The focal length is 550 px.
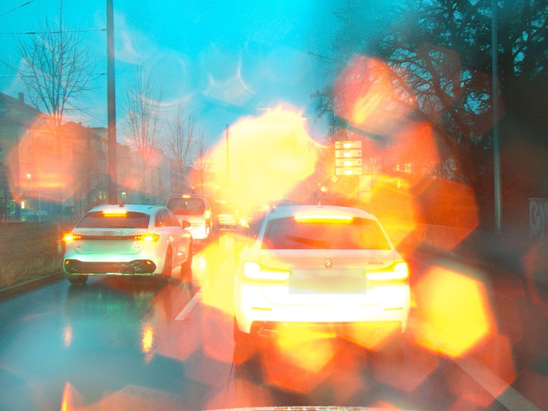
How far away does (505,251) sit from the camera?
1129 cm

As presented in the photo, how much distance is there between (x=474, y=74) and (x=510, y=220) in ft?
13.0

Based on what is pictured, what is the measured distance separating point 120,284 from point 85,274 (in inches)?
24.3

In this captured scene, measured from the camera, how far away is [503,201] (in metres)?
13.2

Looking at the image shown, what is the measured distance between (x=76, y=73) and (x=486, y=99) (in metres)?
12.0

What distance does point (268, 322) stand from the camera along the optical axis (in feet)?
16.7

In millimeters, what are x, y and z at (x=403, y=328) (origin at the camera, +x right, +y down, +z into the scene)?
(1201, 1087, 5098)

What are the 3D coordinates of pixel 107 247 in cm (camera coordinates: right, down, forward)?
(-287, 69, 962)

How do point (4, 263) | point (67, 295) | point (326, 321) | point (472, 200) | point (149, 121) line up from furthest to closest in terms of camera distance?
point (149, 121)
point (472, 200)
point (4, 263)
point (67, 295)
point (326, 321)

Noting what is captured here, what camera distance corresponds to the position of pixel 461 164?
54.2 feet

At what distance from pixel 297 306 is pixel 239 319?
0.55 meters

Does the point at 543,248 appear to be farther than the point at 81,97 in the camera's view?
No

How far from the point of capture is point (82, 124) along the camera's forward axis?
15046mm

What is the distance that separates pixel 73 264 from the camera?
31.5 ft

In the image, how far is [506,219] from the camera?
49.2ft

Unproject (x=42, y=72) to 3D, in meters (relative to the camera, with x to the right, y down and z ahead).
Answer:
(-6.17, -3.38, 14.93)

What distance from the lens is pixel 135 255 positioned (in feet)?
31.6

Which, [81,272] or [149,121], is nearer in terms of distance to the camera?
[81,272]

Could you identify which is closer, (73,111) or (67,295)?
(67,295)

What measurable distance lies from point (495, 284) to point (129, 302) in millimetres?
6552

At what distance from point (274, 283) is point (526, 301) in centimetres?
503

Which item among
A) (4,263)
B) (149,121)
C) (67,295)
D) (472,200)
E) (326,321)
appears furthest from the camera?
(149,121)

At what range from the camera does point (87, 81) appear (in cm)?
1519
